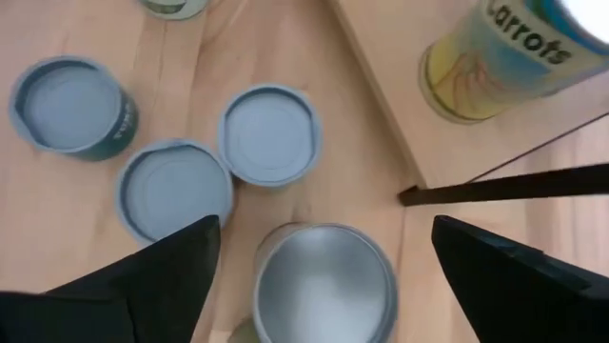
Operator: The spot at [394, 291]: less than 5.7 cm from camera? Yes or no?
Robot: No.
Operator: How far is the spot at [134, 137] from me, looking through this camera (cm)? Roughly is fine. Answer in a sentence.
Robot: In camera coordinates, the spot at [134, 137] has a depth of 23 cm.
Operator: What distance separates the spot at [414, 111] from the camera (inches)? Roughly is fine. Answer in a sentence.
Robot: The spot at [414, 111] has a depth from the camera of 8 in.
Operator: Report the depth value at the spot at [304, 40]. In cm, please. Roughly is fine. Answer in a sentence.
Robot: The distance from the camera to the spot at [304, 40] is 26 cm.
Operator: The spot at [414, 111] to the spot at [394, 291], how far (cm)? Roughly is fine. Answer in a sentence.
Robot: The straight-line distance between the spot at [414, 111] and the spot at [394, 291] is 13 cm.
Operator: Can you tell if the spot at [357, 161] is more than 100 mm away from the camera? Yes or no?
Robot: Yes.
